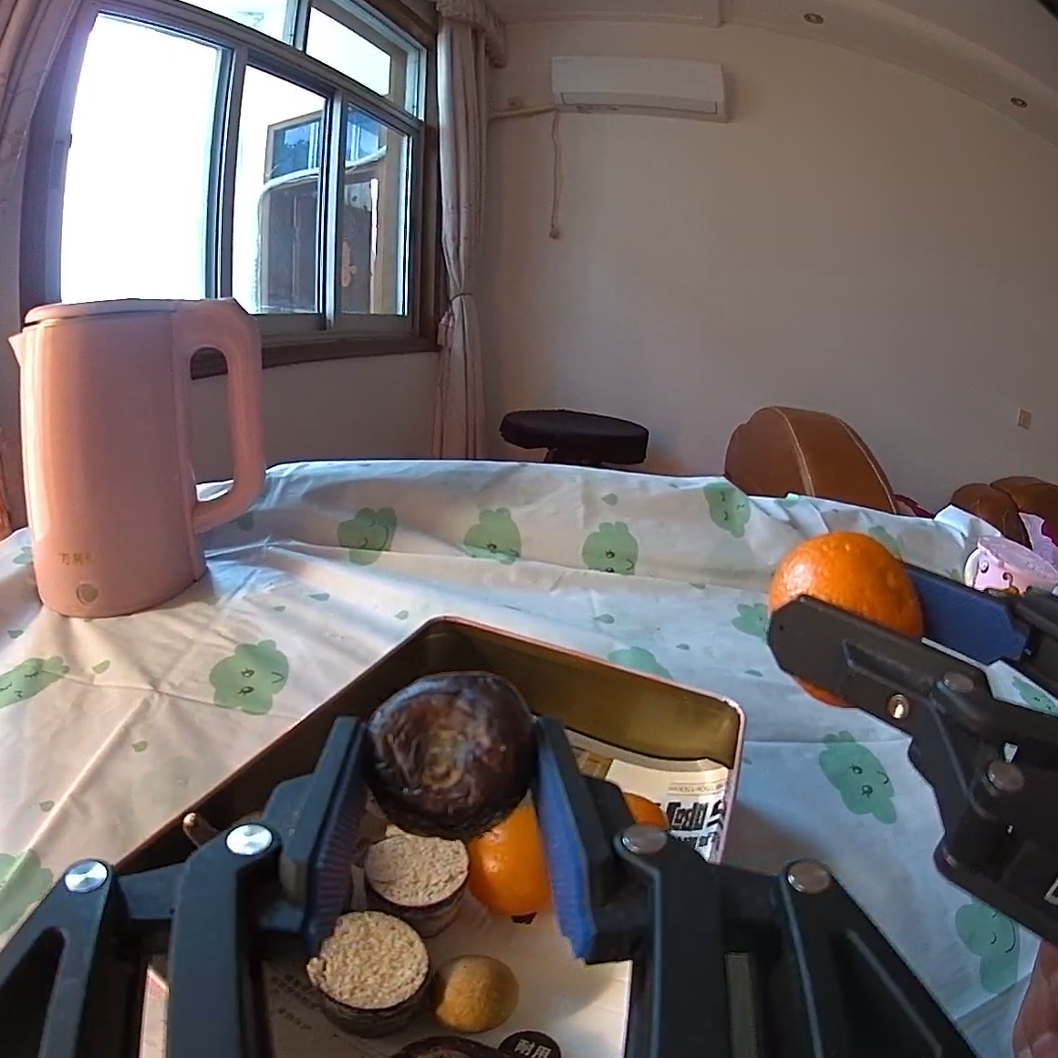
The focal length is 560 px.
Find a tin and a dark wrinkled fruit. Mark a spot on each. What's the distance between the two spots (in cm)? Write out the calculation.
Tin: at (724, 727), depth ~ 20.8 cm
Dark wrinkled fruit: at (451, 768), depth ~ 10.5 cm
Offset across the image ~ 11.7 cm
Depth offset = 20.8 - 10.5 = 10.3 cm
Total distance = sqrt(offset across the image**2 + depth offset**2) = sqrt(11.7**2 + 10.3**2) = 15.6 cm
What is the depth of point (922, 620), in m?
0.103
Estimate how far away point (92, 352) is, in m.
0.273
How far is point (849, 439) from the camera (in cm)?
120.1
